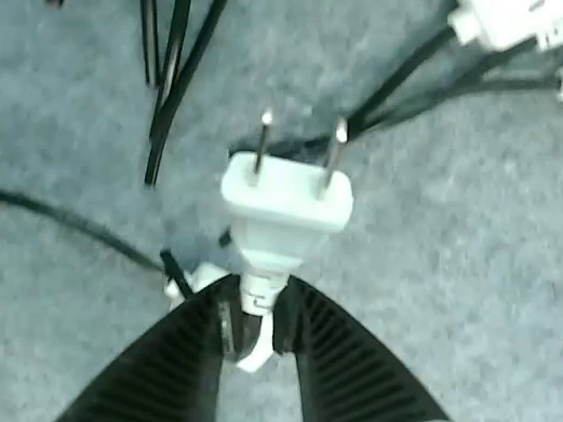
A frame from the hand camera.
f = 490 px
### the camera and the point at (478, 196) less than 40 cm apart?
yes

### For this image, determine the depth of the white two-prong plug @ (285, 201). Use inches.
I'd say 3.7 in.

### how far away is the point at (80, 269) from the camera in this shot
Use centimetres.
22.7 cm.

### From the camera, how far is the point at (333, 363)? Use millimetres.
It's about 99 mm away.

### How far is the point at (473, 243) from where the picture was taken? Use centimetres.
Somewhere near 22.2 cm.

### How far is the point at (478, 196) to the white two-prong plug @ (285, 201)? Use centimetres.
About 14.8 cm apart.

